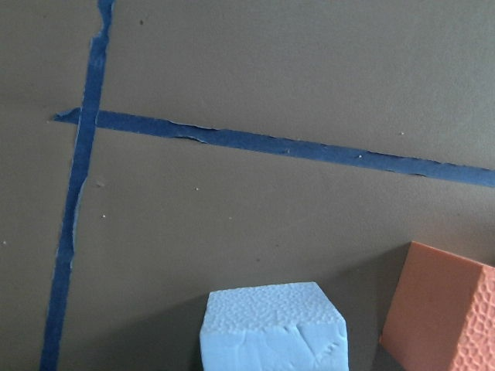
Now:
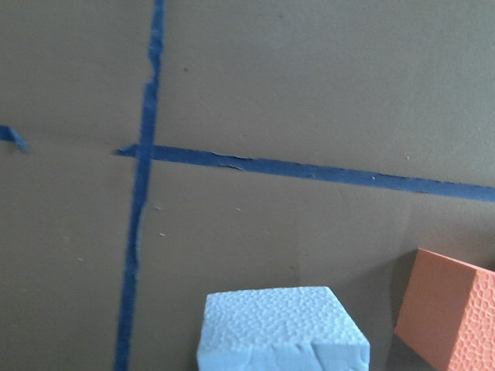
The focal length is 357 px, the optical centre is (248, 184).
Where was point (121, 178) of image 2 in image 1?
[59, 147]
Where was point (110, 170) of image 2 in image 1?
[45, 137]
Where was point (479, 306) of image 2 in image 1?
[484, 313]
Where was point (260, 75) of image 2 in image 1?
[228, 30]
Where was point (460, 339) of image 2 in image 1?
[459, 355]
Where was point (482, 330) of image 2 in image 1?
[488, 344]
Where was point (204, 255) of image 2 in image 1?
[155, 242]
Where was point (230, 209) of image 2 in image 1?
[188, 189]
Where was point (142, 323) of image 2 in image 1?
[79, 321]
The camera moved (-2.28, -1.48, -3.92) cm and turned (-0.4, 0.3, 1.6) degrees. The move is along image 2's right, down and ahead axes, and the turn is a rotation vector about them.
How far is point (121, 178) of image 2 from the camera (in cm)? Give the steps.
Match in image 1: (59, 147)
Lens distortion: small
With the camera's turn undone = (59, 147) rotated by (0.4, -0.3, -1.6) degrees = (55, 150)
Shift in x = 55 - 121 = -66 px
Pixels from centre = 55 - 248 = -193 px
Depth = (focal length * move right - pixels from centre * move ahead) / shift = (357 * (-2.28) - (-193) * (-3.92)) / (-66) = (-813.96 - 756.56) / (-66) = -1570.52 / (-66) = 23.8 cm
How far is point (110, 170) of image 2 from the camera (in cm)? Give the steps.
Match in image 1: (45, 137)
Lens distortion: small
With the camera's turn undone = (45, 137) rotated by (0.4, -0.3, -1.6) degrees = (41, 140)
Shift in x = 41 - 110 = -69 px
Pixels from centre = 41 - 248 = -207 px
Depth = (focal length * move right - pixels from centre * move ahead) / shift = (357 * (-2.28) - (-207) * (-3.92)) / (-69) = (-813.96 - 811.44) / (-69) = -1625.4 / (-69) = 23.6 cm
